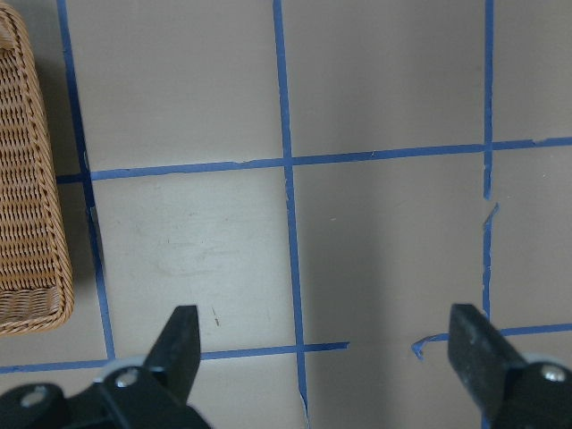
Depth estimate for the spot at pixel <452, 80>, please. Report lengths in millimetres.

481 millimetres

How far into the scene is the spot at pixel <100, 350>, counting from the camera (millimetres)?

526 millimetres

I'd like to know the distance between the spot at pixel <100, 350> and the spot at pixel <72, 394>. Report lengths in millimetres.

73 millimetres

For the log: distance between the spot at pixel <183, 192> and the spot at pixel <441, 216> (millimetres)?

312 millimetres

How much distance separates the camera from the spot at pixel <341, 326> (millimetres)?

529 millimetres

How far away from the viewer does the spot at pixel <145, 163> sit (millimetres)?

488 millimetres

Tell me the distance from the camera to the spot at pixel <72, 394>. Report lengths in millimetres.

536 millimetres

